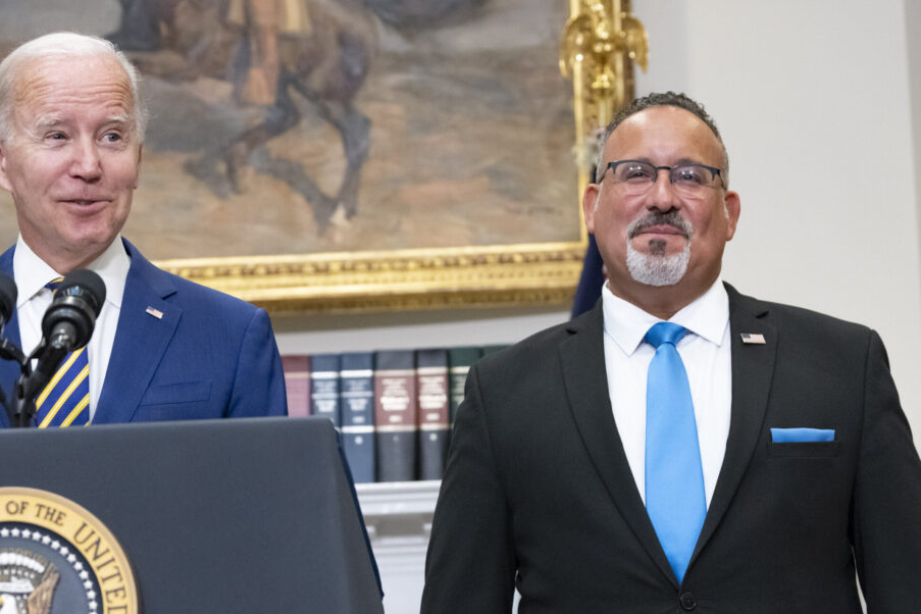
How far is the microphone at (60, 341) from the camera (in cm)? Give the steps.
Edges: (72, 271), (33, 402)
Actual size parallel to the image plane ≈ 15.6 cm
Size in pixels = √((72 − 33)² + (402 − 271)²) = 137 px
Focal length ≈ 1450 px
Depth = focal length × actual size / size in pixels = 1450 × 15.6 / 137 = 165.1 cm
